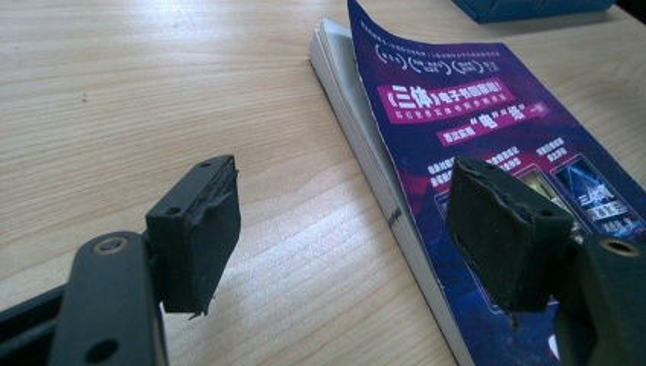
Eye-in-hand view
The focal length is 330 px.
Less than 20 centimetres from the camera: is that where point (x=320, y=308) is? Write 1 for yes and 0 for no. 1
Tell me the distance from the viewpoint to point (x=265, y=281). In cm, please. 13.5
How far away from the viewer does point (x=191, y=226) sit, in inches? 2.9
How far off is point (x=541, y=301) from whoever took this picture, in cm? 7.5
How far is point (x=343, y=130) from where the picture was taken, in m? 0.190
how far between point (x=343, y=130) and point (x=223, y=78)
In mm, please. 77
